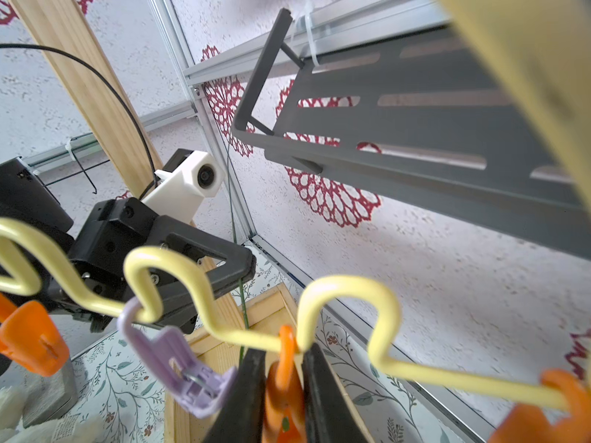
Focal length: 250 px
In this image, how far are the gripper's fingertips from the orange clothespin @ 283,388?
2.4 cm
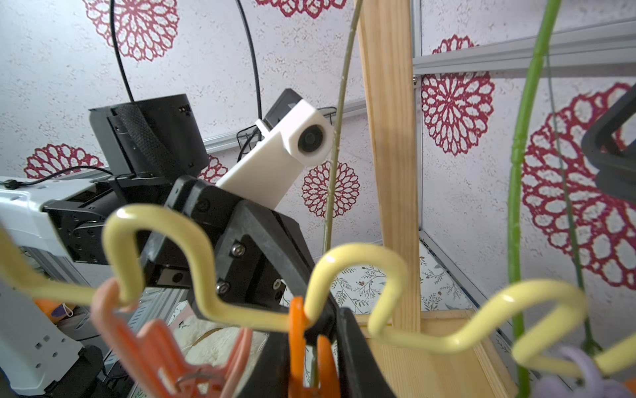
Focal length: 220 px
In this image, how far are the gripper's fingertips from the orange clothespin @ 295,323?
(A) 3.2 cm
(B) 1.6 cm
(A) 3.2 cm
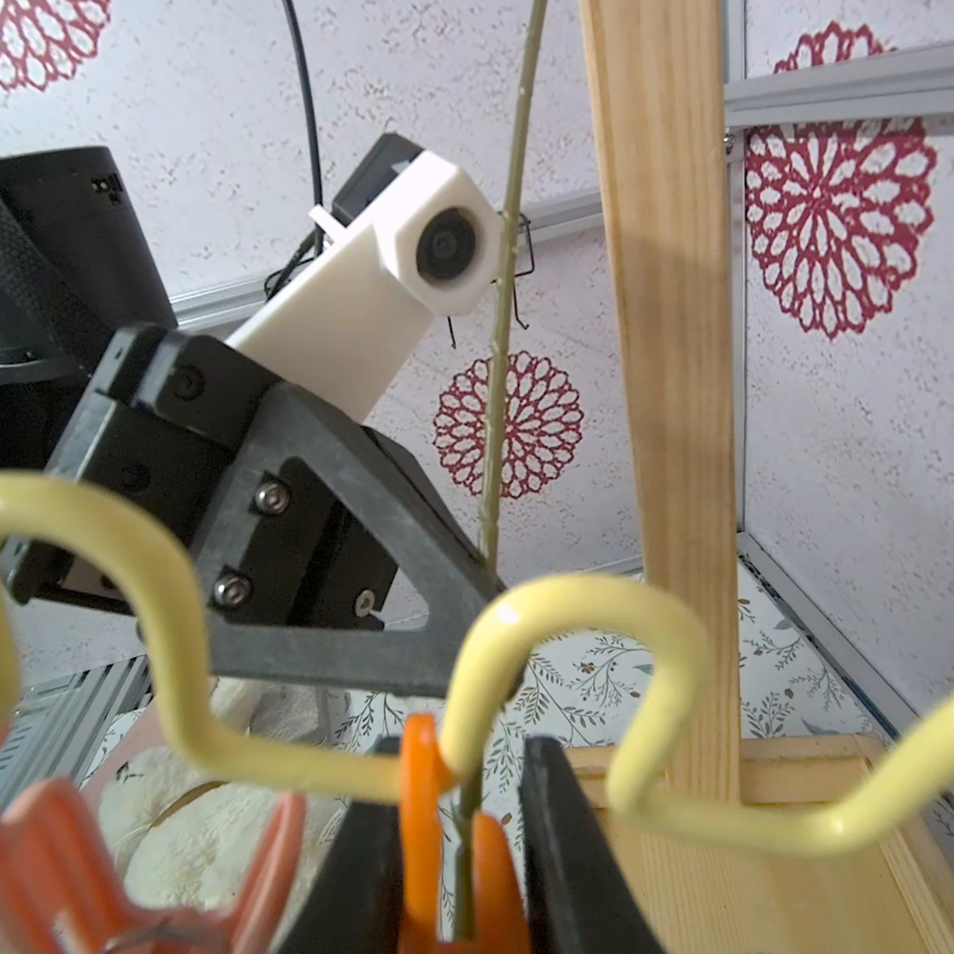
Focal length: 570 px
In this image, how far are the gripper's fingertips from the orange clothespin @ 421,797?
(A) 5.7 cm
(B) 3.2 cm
(B) 3.2 cm
